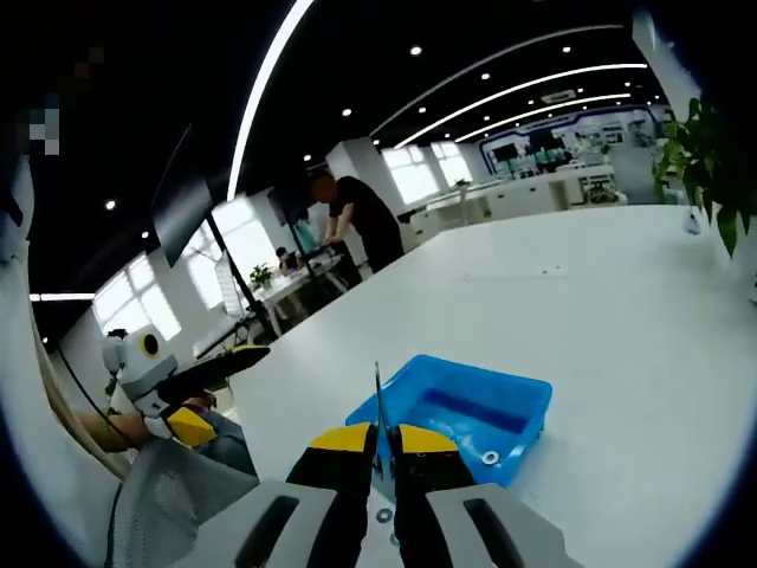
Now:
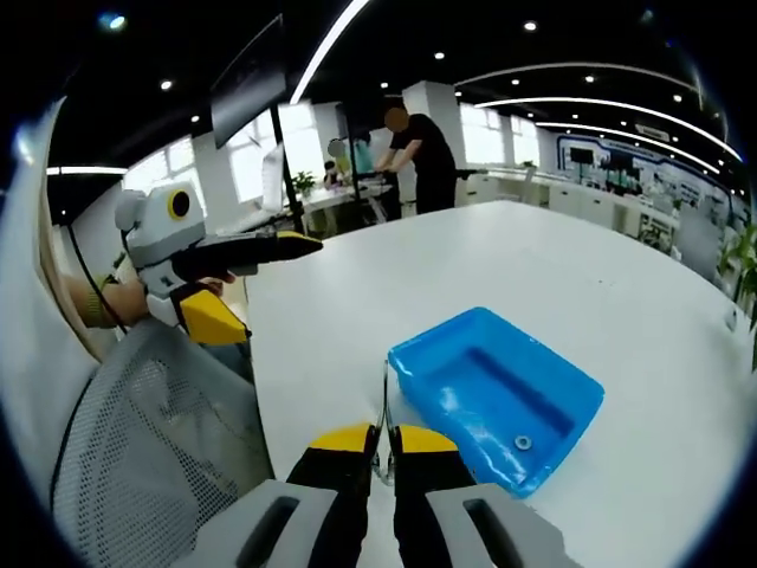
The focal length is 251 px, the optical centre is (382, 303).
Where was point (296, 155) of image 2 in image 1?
[247, 251]
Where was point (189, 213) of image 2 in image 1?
[159, 350]
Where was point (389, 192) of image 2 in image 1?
[342, 260]
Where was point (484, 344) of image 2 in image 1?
[433, 385]
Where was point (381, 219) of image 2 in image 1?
[342, 289]
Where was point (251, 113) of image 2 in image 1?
[188, 226]
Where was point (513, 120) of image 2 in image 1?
[434, 146]
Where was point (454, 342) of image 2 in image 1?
[407, 392]
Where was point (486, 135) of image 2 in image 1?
[414, 171]
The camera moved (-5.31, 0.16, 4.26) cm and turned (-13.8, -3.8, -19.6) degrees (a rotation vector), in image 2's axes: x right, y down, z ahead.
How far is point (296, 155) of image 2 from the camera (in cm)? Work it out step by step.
Match in image 1: (247, 251)
Lens distortion: too large to triangulate
Estimated depth ≈ 358.8 cm
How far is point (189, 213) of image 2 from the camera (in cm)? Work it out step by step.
Match in image 1: (159, 350)
Lens distortion: too large to triangulate
Estimated depth ≈ 16.9 cm
